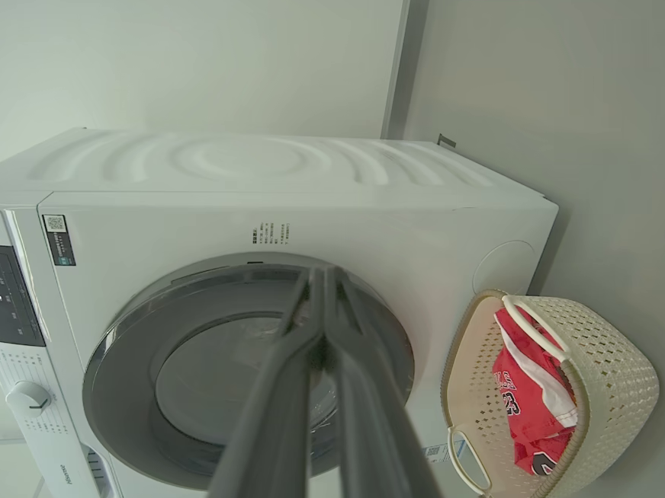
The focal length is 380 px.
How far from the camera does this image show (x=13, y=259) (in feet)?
1.144

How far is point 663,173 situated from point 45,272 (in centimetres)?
61.8

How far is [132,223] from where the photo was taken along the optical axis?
348 millimetres

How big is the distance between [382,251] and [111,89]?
76.6 cm

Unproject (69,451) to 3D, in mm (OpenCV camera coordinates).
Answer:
(-360, 278, 489)

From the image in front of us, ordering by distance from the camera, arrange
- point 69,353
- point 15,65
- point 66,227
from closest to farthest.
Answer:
point 66,227 < point 69,353 < point 15,65

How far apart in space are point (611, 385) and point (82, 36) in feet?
3.433

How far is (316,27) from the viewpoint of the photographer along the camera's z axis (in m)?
0.850

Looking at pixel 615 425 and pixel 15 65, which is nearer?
pixel 615 425

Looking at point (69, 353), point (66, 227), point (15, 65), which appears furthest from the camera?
point (15, 65)

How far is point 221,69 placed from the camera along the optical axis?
839 mm

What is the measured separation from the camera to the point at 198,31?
2.610 ft

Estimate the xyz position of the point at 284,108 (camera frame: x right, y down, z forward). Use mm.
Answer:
(-117, -346, 913)

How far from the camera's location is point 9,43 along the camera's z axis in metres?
0.718

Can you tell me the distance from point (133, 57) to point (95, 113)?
156mm

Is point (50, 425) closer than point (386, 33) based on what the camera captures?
Yes

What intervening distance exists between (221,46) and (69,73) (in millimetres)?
337

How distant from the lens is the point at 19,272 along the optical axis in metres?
0.356

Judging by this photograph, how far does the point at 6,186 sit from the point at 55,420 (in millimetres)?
306

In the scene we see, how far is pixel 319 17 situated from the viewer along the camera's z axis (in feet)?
2.761

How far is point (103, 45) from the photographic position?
0.762 m

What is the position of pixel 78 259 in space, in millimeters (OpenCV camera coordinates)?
(-253, 10, 358)

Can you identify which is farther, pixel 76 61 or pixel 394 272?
pixel 76 61
